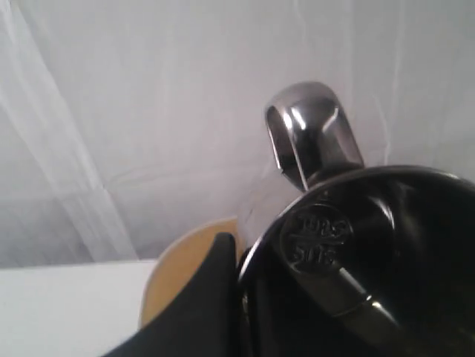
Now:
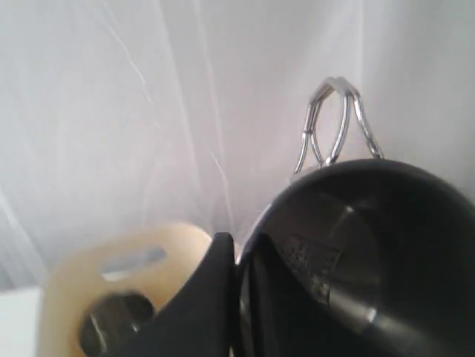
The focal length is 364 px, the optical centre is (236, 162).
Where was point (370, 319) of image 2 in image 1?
moved
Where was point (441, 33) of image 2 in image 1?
out of view
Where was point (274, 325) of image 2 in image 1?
on the gripper
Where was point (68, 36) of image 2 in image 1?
out of view
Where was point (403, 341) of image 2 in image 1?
moved
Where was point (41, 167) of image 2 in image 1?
[132, 110]
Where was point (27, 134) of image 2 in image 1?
[116, 57]
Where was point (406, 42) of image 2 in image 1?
out of view
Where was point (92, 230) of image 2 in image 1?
[192, 203]
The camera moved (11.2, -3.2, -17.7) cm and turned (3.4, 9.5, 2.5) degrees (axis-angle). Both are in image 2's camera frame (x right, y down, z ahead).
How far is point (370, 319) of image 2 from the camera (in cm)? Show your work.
Match in image 1: it moved, so can't triangulate
Depth ≈ 15.0 cm
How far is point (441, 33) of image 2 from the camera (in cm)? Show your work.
Match in image 1: out of view, so can't triangulate
Depth ≈ 51.0 cm
